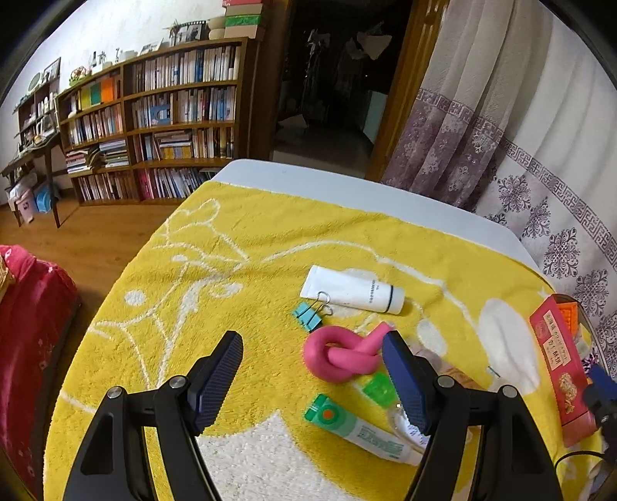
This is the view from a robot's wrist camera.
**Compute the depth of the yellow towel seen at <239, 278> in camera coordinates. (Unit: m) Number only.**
0.232

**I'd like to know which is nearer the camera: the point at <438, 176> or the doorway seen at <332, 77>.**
point at <438, 176>

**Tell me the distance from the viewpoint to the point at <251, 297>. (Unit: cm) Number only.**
21.7

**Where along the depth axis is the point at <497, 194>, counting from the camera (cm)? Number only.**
56.3

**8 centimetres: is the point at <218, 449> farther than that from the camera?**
Yes

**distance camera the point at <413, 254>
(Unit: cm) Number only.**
31.3

